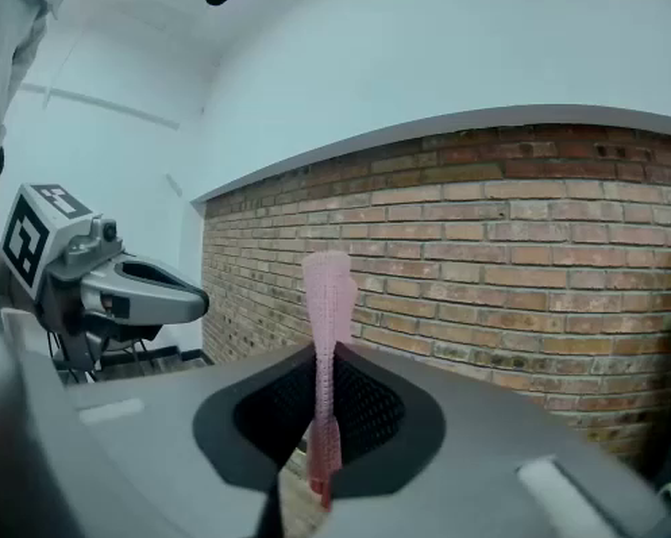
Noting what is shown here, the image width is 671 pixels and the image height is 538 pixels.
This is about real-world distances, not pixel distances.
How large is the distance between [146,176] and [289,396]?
208.2cm

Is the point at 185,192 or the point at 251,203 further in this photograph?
the point at 185,192

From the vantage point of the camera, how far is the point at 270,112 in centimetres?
79.7

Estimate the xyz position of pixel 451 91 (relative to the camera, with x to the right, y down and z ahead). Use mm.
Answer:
(311, -451, 372)

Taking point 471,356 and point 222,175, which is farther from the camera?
point 222,175

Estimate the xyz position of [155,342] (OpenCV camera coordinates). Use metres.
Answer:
(-1.597, 0.710, 1.435)

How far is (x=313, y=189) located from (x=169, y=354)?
197.9 cm

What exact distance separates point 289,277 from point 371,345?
475 millimetres

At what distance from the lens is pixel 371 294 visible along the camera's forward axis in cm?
70.1

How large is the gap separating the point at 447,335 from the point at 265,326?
0.877 meters

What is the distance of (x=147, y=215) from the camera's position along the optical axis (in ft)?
4.179

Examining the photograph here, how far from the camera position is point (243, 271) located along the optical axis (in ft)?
3.868

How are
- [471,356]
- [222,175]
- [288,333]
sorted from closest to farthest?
[471,356]
[288,333]
[222,175]

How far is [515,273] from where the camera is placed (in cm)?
45.0

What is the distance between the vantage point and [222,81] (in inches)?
49.21

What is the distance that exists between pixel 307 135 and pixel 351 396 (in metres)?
0.805

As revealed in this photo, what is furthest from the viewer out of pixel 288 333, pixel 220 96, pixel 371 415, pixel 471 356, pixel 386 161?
pixel 220 96

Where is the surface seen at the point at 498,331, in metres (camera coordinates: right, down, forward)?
(0.450, 0.184, 0.477)

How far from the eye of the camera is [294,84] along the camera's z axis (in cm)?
70.2

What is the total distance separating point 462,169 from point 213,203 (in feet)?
5.654

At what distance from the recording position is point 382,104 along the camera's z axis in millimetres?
485

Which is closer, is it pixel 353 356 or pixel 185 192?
pixel 353 356

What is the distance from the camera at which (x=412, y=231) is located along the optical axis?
612mm
